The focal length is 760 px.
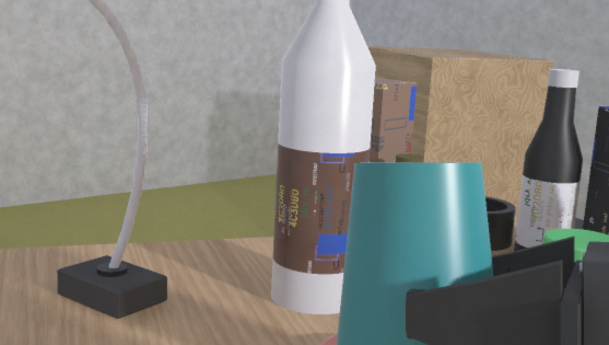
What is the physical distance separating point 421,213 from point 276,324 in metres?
0.431

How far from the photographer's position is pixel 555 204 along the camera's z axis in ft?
2.652

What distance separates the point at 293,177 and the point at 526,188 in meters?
0.280

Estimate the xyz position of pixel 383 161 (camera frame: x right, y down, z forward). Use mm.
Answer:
(90, -13, 873)

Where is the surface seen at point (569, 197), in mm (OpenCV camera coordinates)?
(280, 27, 809)

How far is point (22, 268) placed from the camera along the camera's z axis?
79.5 cm

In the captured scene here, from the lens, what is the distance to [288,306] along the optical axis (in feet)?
2.384

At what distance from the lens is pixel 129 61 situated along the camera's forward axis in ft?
2.187

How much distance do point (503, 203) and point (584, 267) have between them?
2.479 ft

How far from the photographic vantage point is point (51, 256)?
0.836 metres

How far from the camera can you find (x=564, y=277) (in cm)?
32.6

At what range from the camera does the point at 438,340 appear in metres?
0.262

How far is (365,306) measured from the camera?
0.290m

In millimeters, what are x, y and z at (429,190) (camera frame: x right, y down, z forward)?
(46, 7, 284)

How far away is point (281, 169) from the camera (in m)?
0.714
